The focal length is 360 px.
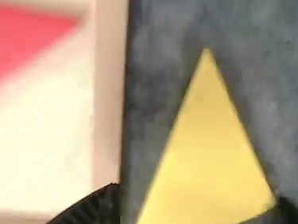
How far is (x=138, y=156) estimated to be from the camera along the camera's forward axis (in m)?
0.149

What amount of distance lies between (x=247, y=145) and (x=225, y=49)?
1.45 inches

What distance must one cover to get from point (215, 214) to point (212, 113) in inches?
1.77

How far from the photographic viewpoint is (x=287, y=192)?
15.3 centimetres

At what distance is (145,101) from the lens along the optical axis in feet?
0.462

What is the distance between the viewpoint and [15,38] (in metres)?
0.124

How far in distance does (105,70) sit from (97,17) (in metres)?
0.018

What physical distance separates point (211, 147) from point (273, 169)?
3.1 cm

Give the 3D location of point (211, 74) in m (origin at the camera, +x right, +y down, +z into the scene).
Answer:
(0.022, -0.013, 0.129)

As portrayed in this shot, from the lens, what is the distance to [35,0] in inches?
4.96

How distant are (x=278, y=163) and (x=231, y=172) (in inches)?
0.84

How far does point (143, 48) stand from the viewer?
13.3 cm

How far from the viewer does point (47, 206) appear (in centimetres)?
15.7

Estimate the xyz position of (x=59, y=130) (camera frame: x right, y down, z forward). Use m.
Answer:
(-0.036, 0.008, 0.144)

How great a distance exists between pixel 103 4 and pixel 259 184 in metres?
0.089

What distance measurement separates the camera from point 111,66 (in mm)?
128

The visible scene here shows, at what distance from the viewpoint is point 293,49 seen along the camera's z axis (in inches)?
5.20

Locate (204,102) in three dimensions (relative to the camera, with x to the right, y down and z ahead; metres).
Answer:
(0.020, -0.003, 0.133)
